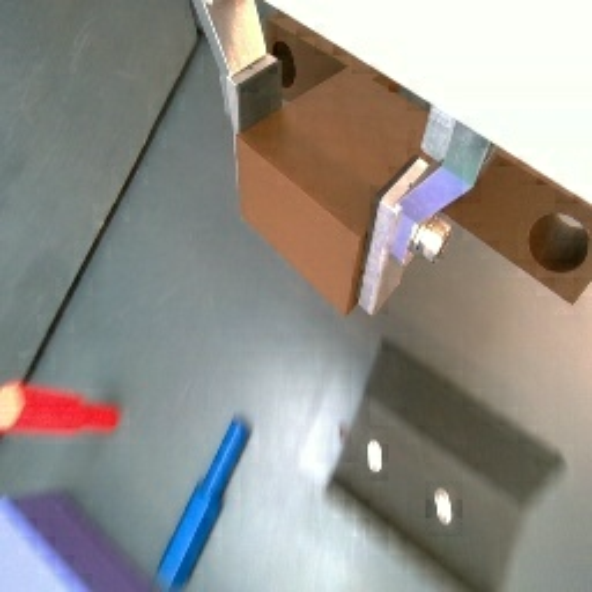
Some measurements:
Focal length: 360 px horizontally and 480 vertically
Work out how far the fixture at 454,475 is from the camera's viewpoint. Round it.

25 cm

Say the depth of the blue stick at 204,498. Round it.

27 cm

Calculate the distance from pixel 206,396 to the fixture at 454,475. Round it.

19 cm

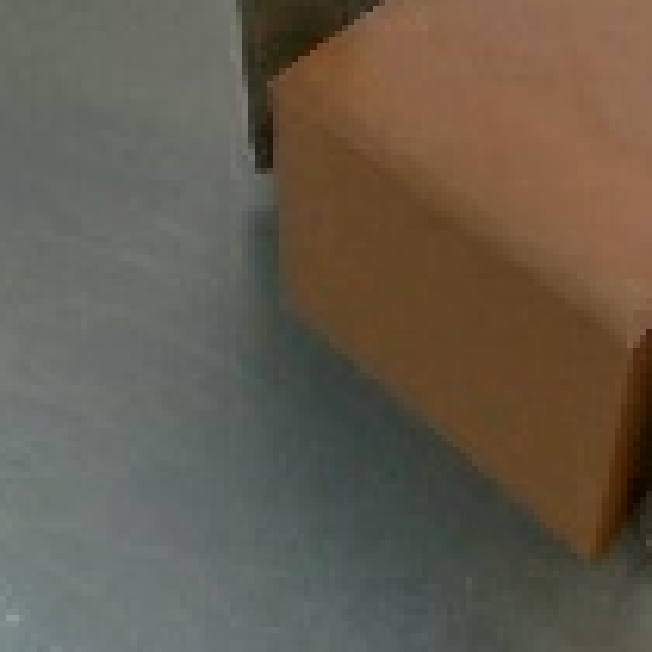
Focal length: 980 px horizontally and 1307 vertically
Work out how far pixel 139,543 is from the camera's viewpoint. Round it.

13 cm

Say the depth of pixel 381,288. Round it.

14 cm

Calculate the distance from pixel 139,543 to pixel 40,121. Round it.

8 cm

